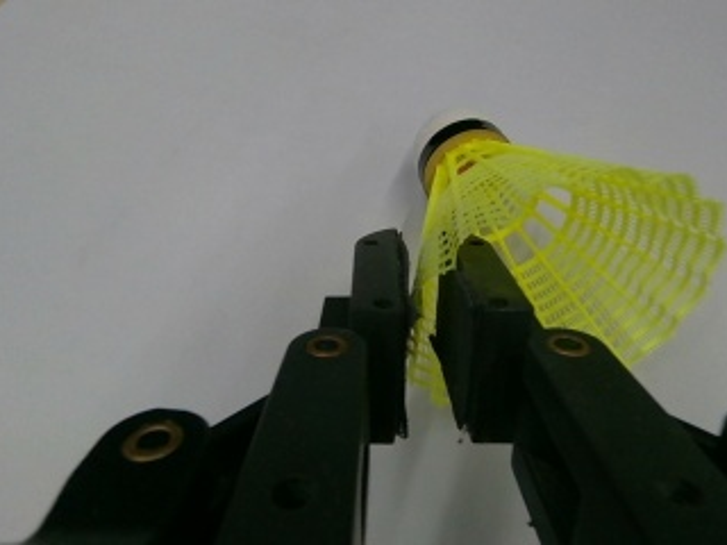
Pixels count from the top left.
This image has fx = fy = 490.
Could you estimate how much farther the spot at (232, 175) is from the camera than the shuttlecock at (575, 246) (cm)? 5.7
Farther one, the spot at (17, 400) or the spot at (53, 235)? spot at (53, 235)
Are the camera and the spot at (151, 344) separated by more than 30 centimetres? No.
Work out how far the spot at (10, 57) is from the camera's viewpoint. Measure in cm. 21.0
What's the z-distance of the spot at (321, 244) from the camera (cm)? 14.6
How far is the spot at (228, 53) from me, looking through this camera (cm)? 19.6
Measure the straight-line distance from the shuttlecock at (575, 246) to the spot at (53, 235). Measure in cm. 15.4
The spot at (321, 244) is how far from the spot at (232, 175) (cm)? 4.2
